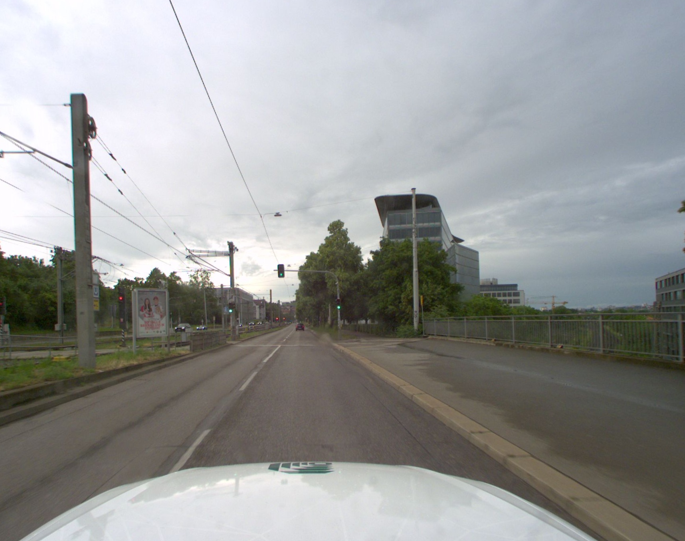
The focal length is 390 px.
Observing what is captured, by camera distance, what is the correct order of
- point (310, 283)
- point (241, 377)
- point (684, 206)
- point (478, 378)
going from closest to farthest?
point (478, 378)
point (241, 377)
point (684, 206)
point (310, 283)

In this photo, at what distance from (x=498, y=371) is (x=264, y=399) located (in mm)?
6308

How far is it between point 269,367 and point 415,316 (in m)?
19.0

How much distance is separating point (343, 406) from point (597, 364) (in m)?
8.09

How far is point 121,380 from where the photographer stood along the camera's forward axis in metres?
9.05

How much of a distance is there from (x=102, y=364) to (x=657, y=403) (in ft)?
39.7

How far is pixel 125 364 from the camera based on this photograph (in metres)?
10.4

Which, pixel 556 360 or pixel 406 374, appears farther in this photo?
pixel 556 360

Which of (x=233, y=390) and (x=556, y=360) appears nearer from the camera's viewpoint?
(x=233, y=390)

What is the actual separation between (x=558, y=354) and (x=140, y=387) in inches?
514

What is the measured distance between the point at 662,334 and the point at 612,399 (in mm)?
5161

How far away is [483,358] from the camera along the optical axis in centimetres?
1343

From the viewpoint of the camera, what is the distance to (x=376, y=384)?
877 centimetres

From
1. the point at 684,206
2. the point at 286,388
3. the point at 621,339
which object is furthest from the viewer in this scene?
the point at 684,206

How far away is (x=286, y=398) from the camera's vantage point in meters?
7.29

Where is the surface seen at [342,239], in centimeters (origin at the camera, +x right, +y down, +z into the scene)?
(-32, -293, 3851)

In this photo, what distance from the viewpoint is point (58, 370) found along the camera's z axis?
25.1 feet

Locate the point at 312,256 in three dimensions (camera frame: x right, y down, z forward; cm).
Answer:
(-335, -138, 4108)

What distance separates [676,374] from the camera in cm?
923

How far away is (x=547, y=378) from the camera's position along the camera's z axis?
9264 millimetres

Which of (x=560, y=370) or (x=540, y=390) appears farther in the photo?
(x=560, y=370)

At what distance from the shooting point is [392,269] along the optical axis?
34.6m

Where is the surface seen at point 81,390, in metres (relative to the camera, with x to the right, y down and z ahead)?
(-5.52, 2.48, 7.35)
